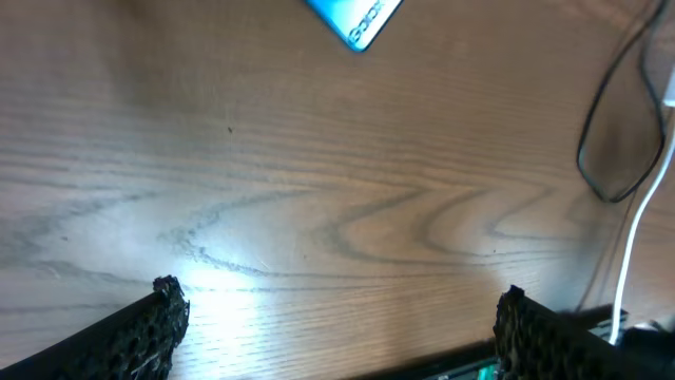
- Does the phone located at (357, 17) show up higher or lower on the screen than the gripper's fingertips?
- higher
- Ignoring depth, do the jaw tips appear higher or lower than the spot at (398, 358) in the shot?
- higher
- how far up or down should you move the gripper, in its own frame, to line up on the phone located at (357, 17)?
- up 0.076 m
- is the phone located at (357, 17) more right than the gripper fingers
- yes
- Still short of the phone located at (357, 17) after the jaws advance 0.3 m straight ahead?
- no
